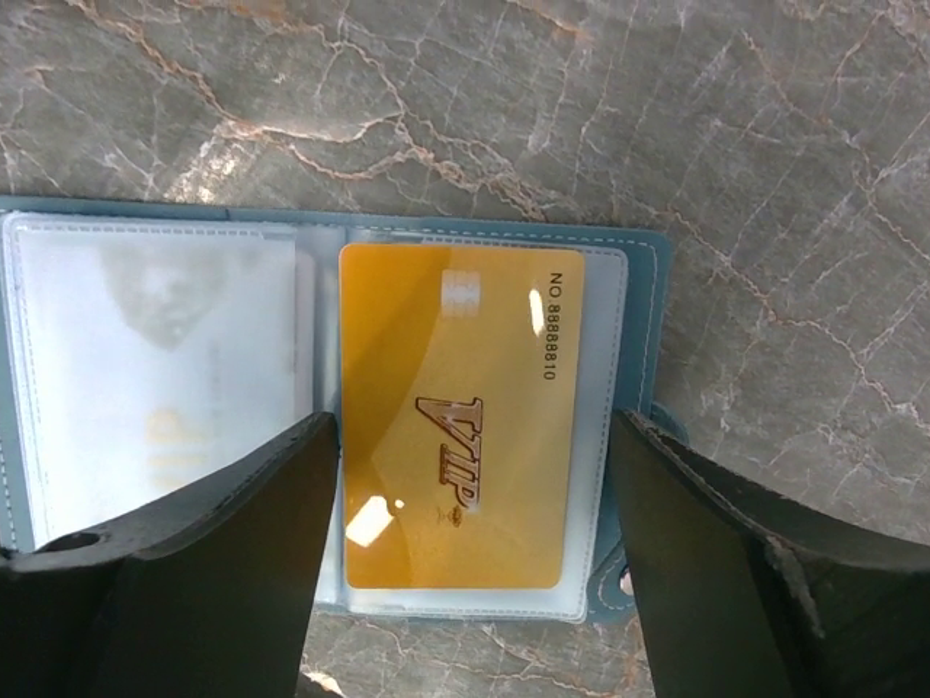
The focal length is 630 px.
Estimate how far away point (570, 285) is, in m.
0.142
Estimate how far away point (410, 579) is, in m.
0.157
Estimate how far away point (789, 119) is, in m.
0.146
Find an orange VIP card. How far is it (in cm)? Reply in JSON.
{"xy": [457, 313], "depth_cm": 14.0}
